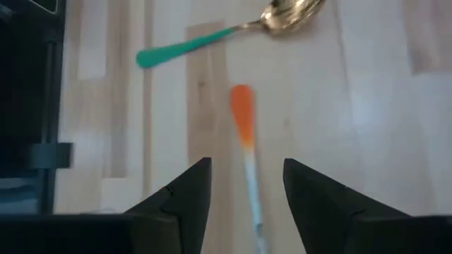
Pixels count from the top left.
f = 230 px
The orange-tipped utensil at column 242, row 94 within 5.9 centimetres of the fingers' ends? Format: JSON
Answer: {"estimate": false}
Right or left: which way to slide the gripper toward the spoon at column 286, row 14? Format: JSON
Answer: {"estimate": "right"}
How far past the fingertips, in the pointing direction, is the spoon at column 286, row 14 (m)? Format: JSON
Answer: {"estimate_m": 0.104}
